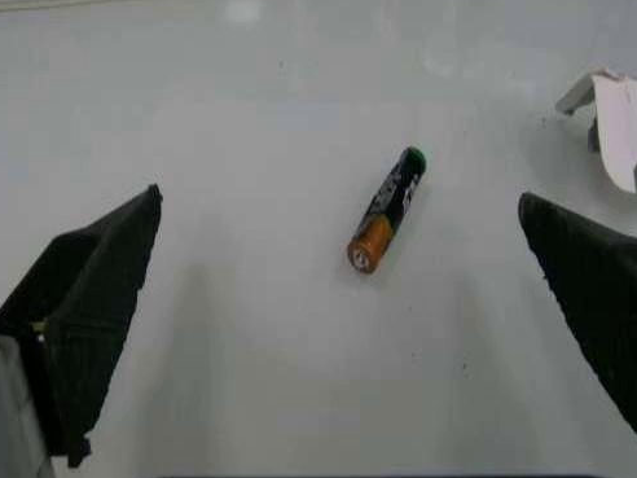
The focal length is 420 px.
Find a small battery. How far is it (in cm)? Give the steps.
Position in the image: (385, 213)
Opposite edges: (356, 268), (419, 150)
Span in the image = √((419 − 356)² + (268 − 150)²) = 134 px
Actual span ≈ 4.2 cm
Depth = focal length × actual span ÷ span in the image = 420 × 4.2 ÷ 134 = 13.2 cm
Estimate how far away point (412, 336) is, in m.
0.106
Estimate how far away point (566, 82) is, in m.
0.166
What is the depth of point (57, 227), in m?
0.129
